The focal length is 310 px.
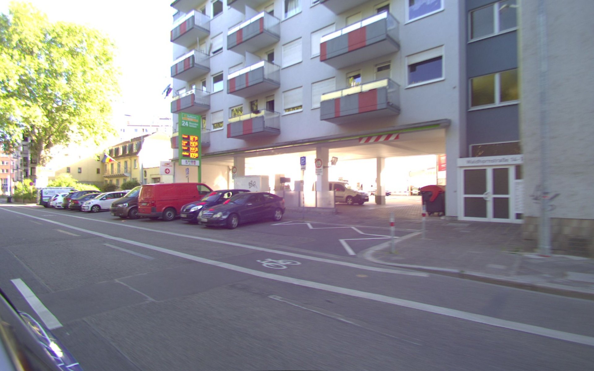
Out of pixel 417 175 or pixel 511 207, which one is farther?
pixel 417 175

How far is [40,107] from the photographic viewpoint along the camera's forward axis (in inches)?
1615

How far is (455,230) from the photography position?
9985mm

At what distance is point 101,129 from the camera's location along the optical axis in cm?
4602

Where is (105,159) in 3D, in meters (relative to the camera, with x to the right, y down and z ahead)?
(-33.22, -4.28, 54.83)

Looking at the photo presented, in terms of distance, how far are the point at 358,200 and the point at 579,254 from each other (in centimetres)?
1606

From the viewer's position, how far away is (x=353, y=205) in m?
21.8

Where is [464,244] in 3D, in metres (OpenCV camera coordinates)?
(4.38, 1.47, 7.85)

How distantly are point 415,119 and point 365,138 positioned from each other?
2374 millimetres

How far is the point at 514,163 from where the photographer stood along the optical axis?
36.4 ft

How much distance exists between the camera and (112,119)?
53888 millimetres

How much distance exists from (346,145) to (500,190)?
26.7 feet

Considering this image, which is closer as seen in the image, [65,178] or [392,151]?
[392,151]

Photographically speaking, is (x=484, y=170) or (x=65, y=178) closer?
(x=484, y=170)

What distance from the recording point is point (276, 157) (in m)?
23.4

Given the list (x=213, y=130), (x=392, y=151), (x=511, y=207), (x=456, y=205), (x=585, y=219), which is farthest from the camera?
(x=213, y=130)

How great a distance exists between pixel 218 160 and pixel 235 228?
14.5m

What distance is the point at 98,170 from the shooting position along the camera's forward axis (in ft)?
215

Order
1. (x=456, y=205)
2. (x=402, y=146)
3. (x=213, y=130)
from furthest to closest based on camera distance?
(x=213, y=130) → (x=402, y=146) → (x=456, y=205)

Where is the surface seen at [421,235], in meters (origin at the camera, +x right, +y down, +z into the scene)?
(3.92, 1.51, 9.34)

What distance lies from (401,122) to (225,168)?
21.1 m

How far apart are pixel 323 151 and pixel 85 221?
44.7 feet

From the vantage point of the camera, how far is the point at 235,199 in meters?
13.5
